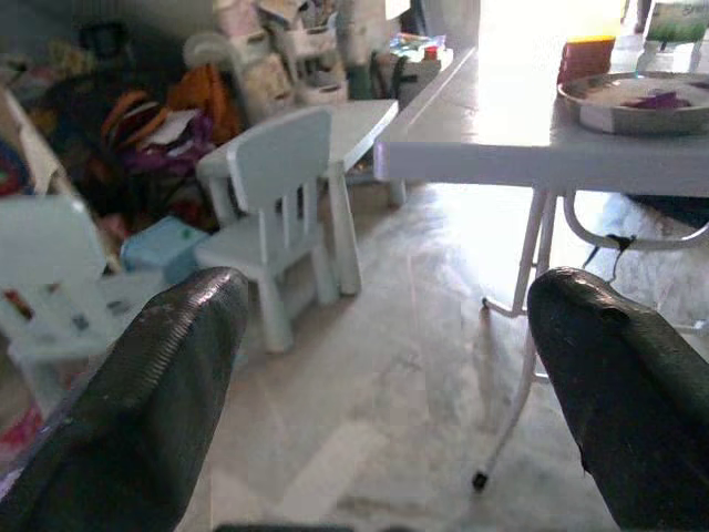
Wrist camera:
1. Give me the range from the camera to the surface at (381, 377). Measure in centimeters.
119.6
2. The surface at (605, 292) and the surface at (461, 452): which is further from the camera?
surface at (461, 452)
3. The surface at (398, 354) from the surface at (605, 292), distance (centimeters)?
120.2
